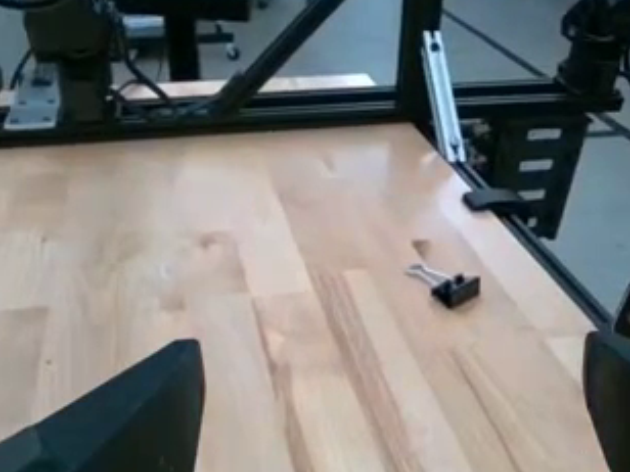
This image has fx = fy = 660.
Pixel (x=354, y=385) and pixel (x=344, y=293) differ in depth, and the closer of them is pixel (x=354, y=385).
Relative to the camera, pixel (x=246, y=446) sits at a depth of 36.5 centimetres.
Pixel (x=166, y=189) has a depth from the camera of 62.4 centimetres.
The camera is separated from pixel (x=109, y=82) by 71.2 centimetres.
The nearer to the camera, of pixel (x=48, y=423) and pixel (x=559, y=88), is pixel (x=48, y=423).
